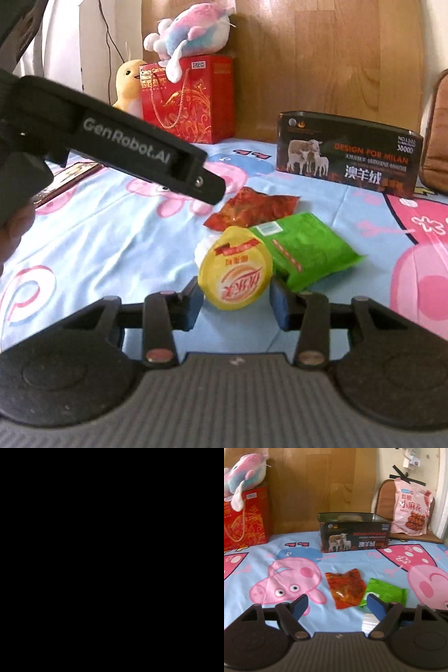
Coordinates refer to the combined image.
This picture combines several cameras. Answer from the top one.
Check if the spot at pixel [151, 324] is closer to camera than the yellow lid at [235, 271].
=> Yes
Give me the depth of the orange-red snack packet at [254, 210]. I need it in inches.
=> 9.3 inches
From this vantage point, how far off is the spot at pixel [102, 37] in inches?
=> 24.3 inches
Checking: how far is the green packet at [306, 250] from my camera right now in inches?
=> 6.6 inches
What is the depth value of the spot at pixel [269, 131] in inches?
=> 21.6 inches
